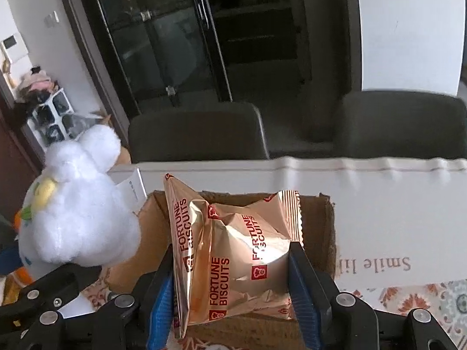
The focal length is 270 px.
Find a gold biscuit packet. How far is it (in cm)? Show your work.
Location: (230, 252)
Edge pixels: (174, 256), (288, 248)
Size in the image = sqrt((288 - 174)^2 + (256 - 248)^2) = 114 px
True size ≈ 4.7 cm
Distance = focal length * true size / size in the image = 270 * 4.7 / 114 = 11.1 cm
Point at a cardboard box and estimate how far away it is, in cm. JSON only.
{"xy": [252, 330], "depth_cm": 21.3}
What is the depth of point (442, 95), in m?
0.475
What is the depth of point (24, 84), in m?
1.360
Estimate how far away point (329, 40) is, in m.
1.260
